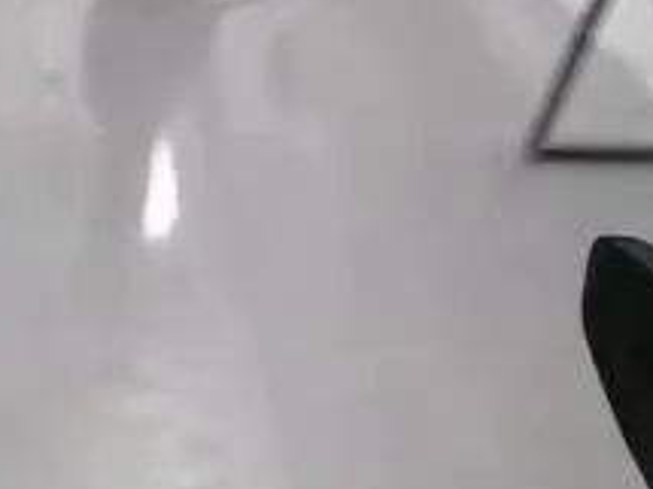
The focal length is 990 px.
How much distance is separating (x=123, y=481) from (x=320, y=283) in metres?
0.129

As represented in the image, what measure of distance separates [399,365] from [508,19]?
12.22 inches

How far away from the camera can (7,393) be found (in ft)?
1.161

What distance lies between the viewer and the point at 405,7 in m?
0.623

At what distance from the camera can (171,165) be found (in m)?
0.466

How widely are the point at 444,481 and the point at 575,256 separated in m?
0.150

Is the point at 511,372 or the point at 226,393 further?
the point at 511,372

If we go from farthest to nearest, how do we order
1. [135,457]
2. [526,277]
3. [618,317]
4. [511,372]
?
[526,277], [511,372], [135,457], [618,317]

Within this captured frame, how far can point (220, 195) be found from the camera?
457 mm

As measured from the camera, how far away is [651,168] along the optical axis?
0.545 meters

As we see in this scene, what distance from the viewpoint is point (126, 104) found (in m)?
0.493

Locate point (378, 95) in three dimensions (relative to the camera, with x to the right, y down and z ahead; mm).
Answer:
(26, -81, 544)

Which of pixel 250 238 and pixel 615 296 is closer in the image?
pixel 615 296

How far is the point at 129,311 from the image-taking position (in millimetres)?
395

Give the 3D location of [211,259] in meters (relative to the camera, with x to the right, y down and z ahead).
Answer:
(-0.051, 0.006, 0.426)

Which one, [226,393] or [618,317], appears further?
[226,393]

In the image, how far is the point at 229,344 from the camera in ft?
1.296

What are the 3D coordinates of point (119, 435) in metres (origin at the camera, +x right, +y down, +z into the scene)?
(-0.074, 0.067, 0.352)

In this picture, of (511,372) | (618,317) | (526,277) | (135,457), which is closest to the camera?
(618,317)

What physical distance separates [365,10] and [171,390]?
1.060 feet

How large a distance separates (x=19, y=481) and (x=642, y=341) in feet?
0.889

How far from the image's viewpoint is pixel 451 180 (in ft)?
1.645

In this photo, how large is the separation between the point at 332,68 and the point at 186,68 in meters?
0.084
